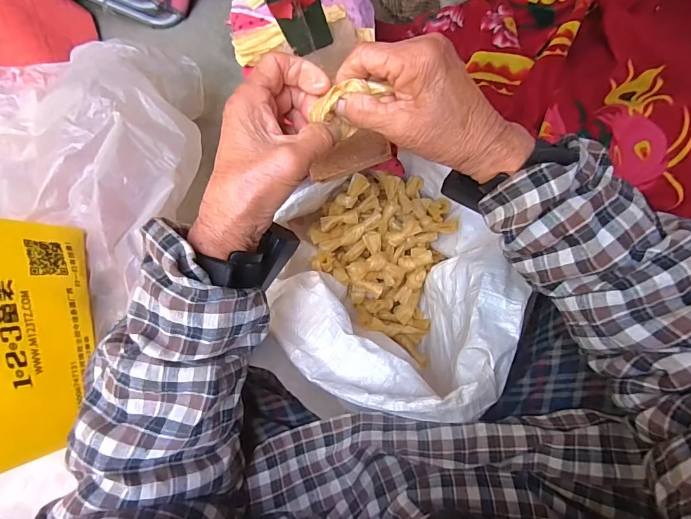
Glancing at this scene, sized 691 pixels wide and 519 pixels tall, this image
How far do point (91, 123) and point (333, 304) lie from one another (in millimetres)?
391

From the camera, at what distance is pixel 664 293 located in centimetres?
22.7

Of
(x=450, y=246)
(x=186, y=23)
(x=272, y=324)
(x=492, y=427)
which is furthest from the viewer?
(x=186, y=23)

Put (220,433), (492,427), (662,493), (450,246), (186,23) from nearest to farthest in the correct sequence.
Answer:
(662,493), (220,433), (492,427), (450,246), (186,23)

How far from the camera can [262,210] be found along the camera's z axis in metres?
0.240

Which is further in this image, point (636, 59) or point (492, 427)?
point (636, 59)

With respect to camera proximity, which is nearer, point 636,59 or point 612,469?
point 612,469

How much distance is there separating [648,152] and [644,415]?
1.126 ft

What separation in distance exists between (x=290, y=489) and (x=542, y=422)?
0.216 m

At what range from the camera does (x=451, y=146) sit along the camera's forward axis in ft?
0.821

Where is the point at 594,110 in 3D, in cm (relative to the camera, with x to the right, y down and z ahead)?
(30.0, -17.9, 46.3)

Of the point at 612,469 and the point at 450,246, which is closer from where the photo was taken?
the point at 612,469

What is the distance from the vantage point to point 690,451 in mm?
198

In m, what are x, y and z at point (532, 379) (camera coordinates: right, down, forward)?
(0.169, 0.109, 0.349)

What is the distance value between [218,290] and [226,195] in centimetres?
5.7

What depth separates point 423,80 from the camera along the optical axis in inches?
9.27

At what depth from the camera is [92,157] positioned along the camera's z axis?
0.494m

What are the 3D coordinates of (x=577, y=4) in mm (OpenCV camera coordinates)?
(304, -334, 504)

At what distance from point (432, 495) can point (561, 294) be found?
188 millimetres

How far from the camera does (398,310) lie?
508 millimetres

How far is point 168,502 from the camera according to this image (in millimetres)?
240

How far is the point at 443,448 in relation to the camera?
31.0 cm

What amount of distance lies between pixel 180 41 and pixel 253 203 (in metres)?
0.786
